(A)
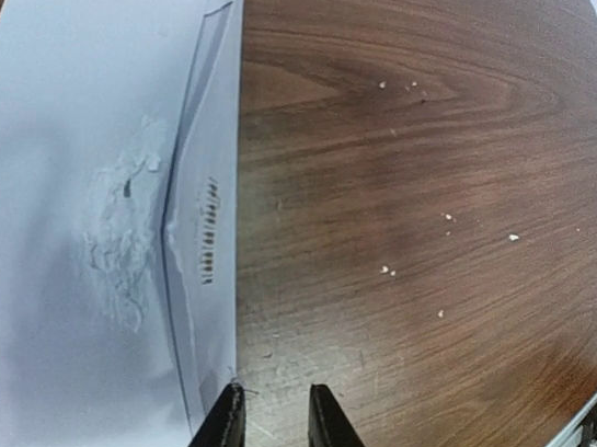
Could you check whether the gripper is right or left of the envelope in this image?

Right

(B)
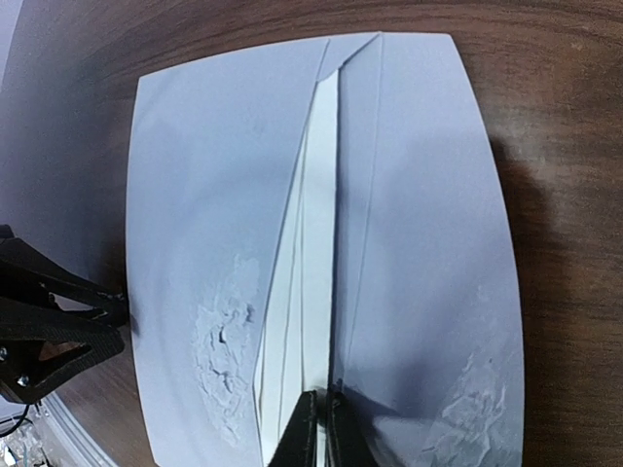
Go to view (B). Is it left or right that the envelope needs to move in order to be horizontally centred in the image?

Left

